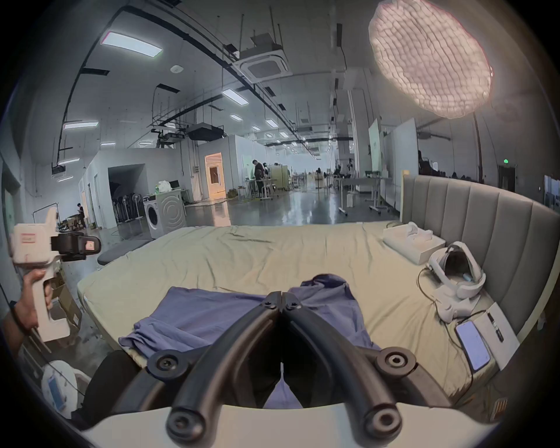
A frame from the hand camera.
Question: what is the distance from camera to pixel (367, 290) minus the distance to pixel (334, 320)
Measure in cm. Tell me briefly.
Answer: The gap is 10.1 cm.

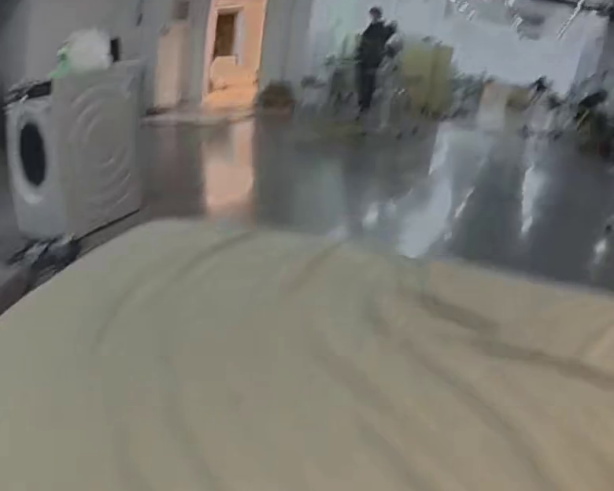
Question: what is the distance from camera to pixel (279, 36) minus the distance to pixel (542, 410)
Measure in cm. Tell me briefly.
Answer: The gap is 609.9 cm.

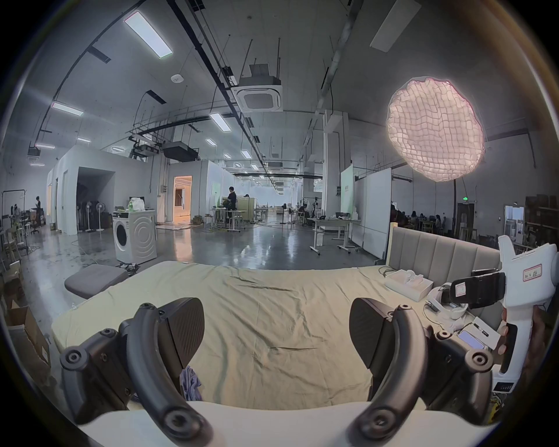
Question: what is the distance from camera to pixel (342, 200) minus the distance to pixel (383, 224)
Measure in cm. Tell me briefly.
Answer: The gap is 177.6 cm.

